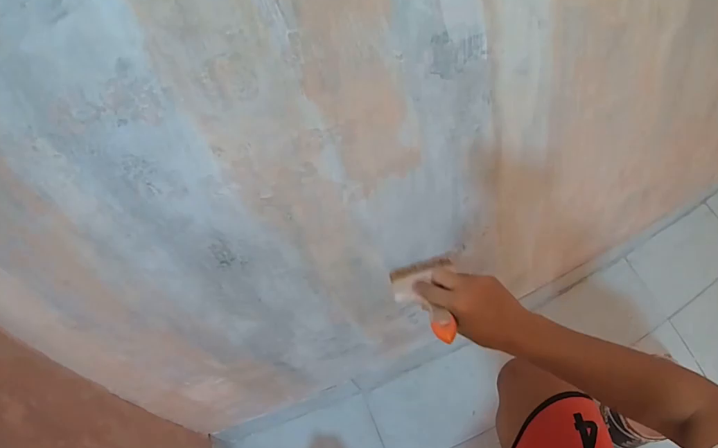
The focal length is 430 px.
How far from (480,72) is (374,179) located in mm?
184

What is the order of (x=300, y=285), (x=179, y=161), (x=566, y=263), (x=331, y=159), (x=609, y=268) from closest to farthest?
(x=179, y=161) < (x=331, y=159) < (x=300, y=285) < (x=566, y=263) < (x=609, y=268)

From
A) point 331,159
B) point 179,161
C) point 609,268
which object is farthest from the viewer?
point 609,268

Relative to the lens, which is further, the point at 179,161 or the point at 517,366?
the point at 517,366

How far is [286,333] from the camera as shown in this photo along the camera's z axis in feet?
2.325

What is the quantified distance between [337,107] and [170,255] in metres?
0.273

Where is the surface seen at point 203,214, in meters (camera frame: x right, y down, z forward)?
(-0.179, -0.012, 0.473)

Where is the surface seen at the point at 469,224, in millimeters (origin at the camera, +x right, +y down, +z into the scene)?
(175, 0, 660)

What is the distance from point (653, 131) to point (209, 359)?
2.999 feet

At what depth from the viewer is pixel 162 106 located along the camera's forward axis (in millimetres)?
361

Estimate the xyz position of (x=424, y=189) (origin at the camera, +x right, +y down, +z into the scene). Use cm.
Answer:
(8.8, -4.6, 57.1)

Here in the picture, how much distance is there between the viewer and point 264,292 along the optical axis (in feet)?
1.996

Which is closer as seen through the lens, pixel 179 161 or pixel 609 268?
pixel 179 161

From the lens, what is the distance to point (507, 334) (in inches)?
18.50

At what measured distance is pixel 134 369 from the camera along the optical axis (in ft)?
2.064

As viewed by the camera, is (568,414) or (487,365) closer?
(568,414)

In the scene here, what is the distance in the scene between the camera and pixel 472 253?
28.30 inches

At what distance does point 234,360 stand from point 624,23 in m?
0.827

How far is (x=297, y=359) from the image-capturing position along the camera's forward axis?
782 mm

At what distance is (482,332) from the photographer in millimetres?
481

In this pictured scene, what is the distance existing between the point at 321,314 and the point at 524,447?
39.6 cm

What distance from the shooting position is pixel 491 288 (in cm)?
49.9

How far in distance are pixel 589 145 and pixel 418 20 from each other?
0.407 metres
